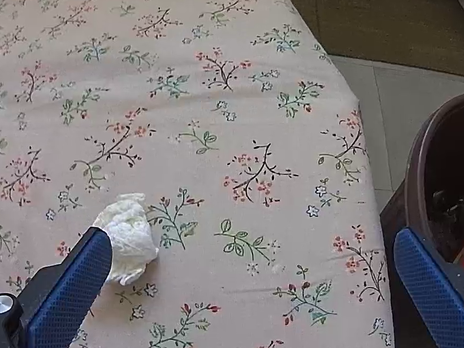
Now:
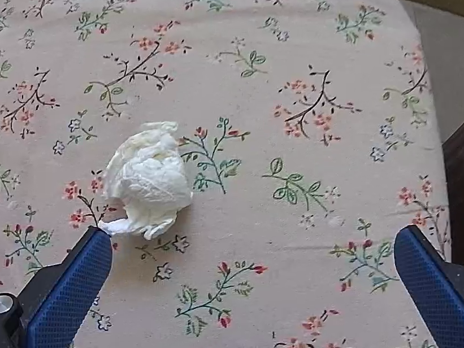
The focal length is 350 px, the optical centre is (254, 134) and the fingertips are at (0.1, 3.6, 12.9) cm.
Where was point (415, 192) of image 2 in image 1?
[348, 240]
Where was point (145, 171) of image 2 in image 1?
[119, 232]
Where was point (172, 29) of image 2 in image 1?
[139, 115]
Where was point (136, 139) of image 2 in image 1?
[112, 208]
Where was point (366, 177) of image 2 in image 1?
[303, 230]
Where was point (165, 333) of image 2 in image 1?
out of view
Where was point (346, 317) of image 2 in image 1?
[291, 346]
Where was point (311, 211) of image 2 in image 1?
[256, 261]
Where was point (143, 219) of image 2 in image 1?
[119, 270]
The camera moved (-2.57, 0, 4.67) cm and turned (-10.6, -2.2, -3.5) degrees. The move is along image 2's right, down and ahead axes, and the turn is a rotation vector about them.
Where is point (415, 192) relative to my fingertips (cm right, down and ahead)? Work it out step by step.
Match in image 1: (348, 240)
Lens distortion: too large to triangulate
Depth ≈ 19.6 cm
Right of the camera ≈ 9.8 cm
Down from the camera ≈ 3.6 cm
Offset = (right, down, depth) - fingertips = (9.8, 3.6, 19.6) - (0.1, 3.6, 12.9) = (9.7, 0.0, 6.7) cm
Would the fingertips close on that exact spot? no
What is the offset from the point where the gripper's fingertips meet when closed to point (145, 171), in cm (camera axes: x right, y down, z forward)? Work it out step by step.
Match in image 1: (119, 232)
Lens distortion: too large to triangulate
Depth ≈ 16.4 cm
Right of the camera ≈ -5.3 cm
Down from the camera ≈ 1.8 cm
Offset = (right, down, depth) - fingertips = (-5.3, 1.8, 16.4) - (0.1, 3.6, 12.9) = (-5.4, -1.8, 3.5) cm
Would the fingertips close on that exact spot? no
